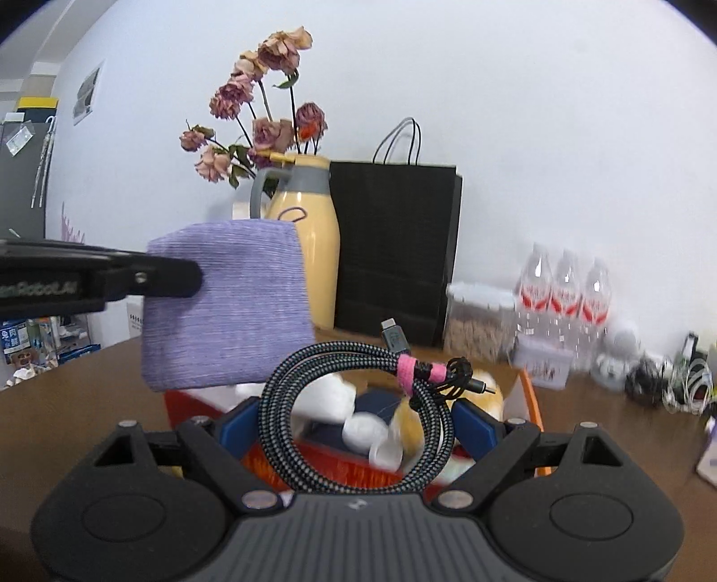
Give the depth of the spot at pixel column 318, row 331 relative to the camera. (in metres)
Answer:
0.451m
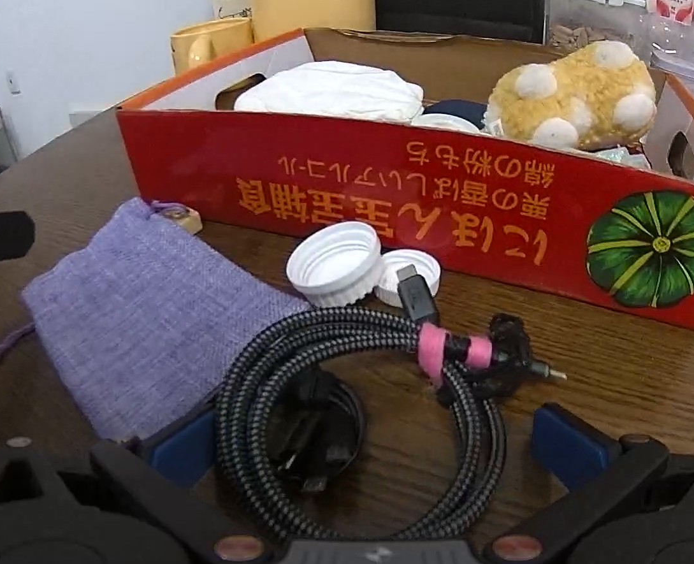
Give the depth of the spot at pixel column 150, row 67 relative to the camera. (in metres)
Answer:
0.909m
